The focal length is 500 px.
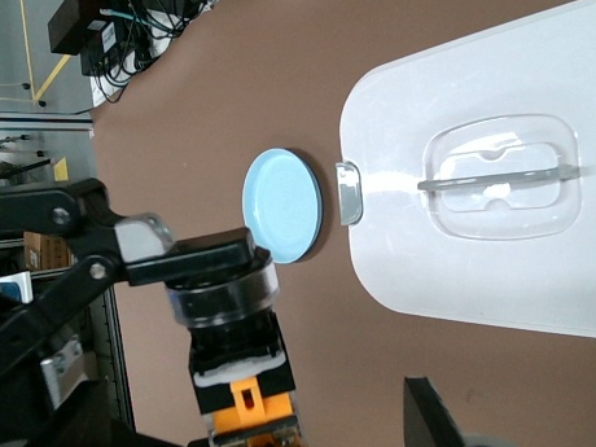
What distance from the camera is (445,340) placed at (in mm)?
618

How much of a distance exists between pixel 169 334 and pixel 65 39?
2.496ft

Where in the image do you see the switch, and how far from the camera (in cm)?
(244,375), 13.9 cm

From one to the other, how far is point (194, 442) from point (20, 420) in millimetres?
64

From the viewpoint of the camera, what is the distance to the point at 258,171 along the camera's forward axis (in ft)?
2.71

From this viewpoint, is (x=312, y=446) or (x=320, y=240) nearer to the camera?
(x=320, y=240)

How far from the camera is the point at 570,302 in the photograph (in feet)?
1.21

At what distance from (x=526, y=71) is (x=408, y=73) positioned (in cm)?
10.5

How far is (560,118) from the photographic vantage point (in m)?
0.36

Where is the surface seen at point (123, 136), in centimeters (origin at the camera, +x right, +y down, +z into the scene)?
(-43.5, -21.7, 123.5)

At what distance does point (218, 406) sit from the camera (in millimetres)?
146

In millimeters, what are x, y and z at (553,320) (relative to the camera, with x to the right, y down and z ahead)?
(191, 73, 379)

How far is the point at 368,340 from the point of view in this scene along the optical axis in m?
0.71

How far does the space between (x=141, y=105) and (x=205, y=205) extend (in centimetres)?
34.3

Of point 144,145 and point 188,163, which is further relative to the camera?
point 144,145

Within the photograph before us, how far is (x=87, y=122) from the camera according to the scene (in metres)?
1.40

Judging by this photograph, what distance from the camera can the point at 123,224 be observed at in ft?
0.50

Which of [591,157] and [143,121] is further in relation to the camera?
[143,121]
